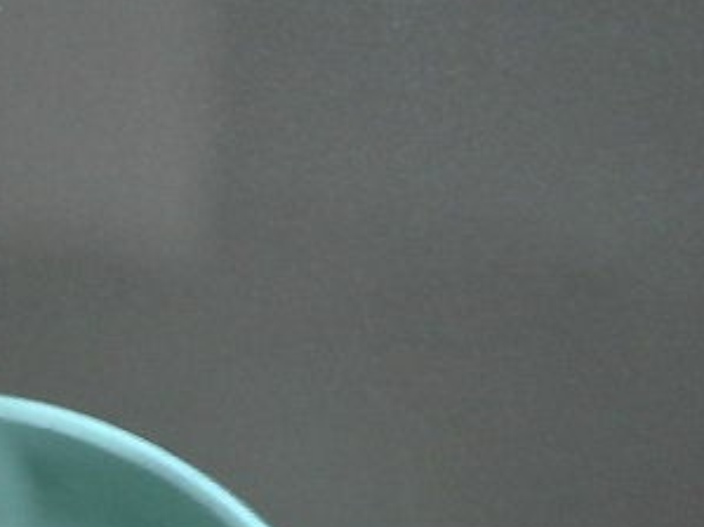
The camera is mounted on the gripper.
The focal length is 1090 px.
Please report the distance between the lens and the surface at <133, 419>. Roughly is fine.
approx. 0.20 m
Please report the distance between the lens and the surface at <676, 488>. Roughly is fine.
approx. 0.20 m
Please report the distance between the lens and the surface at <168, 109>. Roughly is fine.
approx. 0.21 m
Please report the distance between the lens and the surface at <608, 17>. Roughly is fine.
approx. 0.20 m
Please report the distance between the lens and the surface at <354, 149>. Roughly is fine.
approx. 0.20 m
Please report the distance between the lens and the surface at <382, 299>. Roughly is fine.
approx. 0.20 m
